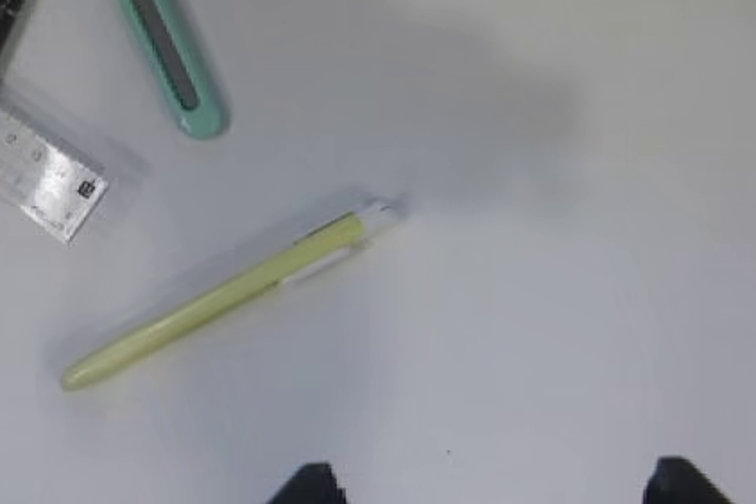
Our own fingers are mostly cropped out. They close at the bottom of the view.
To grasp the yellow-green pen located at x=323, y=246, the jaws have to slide left.
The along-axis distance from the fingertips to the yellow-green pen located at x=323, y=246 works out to 189 millimeters.
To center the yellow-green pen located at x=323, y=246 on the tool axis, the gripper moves 54 millimeters left and 36 millimeters down.
